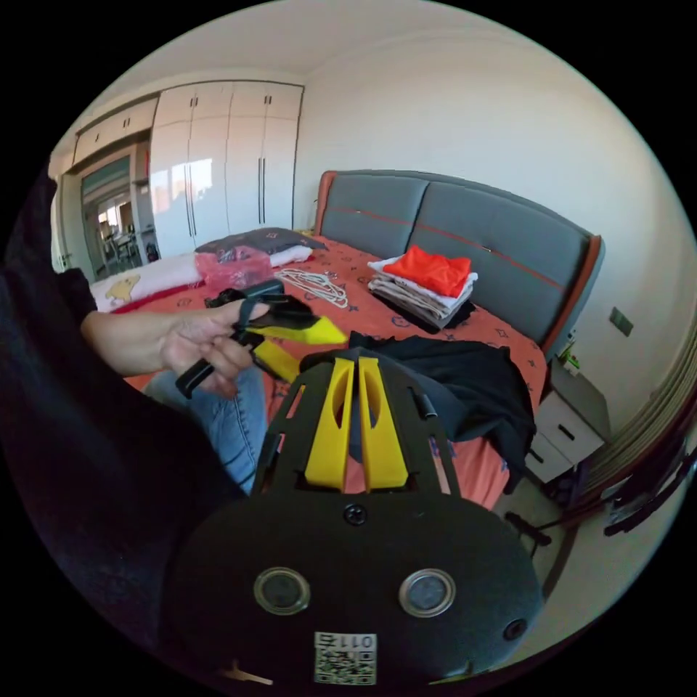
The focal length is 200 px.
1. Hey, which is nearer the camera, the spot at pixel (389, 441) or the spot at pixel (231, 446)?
spot at pixel (389, 441)
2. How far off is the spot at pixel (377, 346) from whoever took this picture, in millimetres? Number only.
560
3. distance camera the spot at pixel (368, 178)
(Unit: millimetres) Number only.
1139
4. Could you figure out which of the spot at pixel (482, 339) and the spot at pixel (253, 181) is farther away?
spot at pixel (253, 181)
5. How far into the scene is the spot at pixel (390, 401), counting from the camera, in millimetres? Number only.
86
